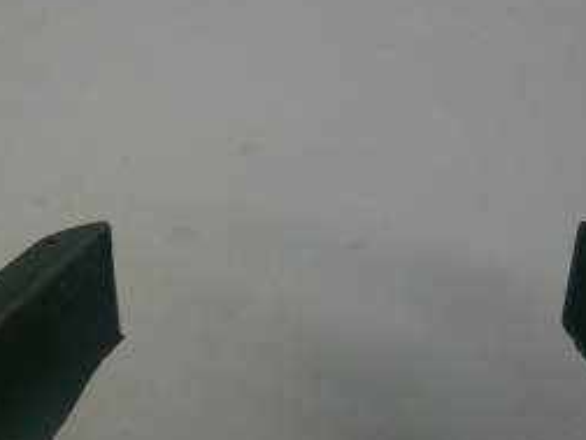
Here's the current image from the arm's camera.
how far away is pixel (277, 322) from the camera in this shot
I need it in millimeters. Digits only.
148

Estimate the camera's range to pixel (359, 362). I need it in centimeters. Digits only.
13.8

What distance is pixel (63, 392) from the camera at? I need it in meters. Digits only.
0.075

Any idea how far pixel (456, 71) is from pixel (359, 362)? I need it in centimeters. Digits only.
12.8

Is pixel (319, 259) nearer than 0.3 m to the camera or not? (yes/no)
yes

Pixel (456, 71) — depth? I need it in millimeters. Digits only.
203

